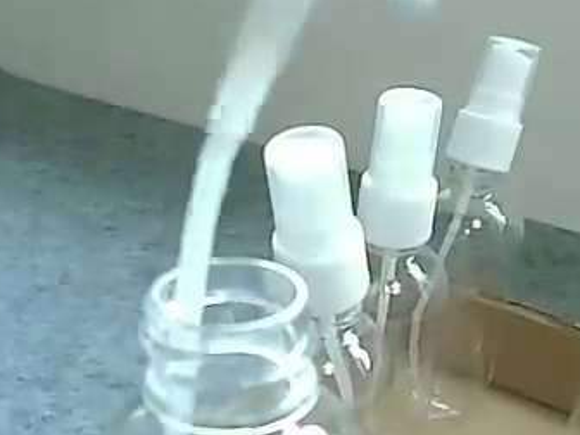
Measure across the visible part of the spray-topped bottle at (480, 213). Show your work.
Physical span ≈ 14.6 cm
Edge pixels: (457, 410), (501, 37)
Span in the image = sqrt((501 - 457)^2 + (410 - 37)^2) = 376 px
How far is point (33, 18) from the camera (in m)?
0.62
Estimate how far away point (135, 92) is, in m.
0.60
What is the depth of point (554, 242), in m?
0.44
